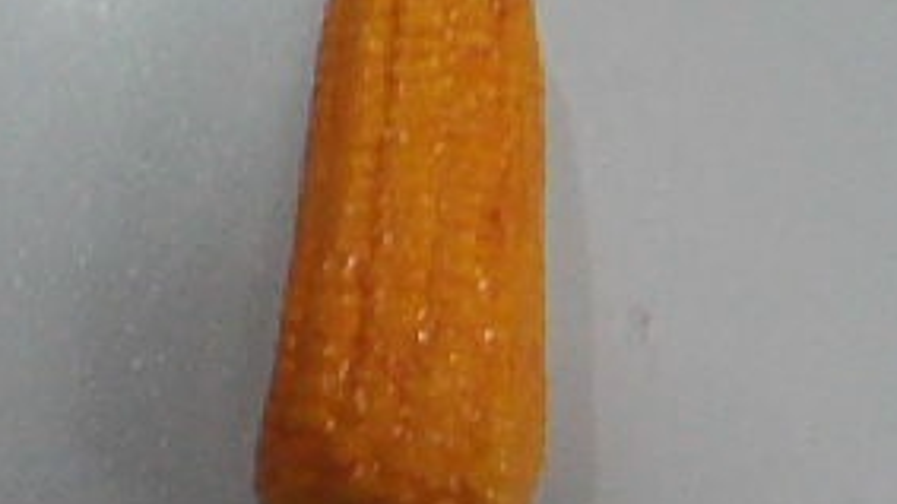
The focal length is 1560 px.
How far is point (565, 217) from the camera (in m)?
0.29
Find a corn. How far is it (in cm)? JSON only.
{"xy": [404, 439], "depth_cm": 23.5}
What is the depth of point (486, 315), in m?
0.24
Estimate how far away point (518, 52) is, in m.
0.27
